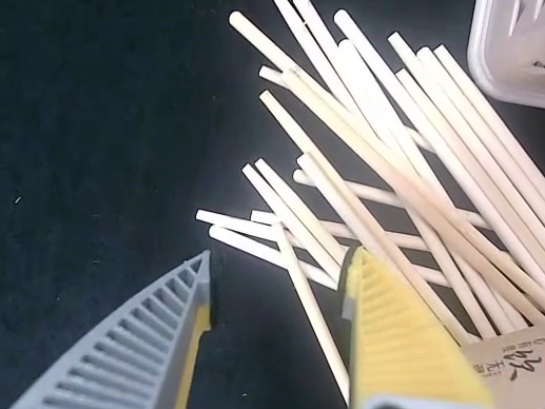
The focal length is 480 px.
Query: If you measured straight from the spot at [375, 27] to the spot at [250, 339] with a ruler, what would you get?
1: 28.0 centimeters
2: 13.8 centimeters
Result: 2
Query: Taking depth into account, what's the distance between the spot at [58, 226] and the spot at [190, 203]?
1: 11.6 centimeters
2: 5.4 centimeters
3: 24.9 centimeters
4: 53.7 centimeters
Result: 2
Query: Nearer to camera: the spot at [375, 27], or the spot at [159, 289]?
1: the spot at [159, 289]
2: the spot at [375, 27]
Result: 1
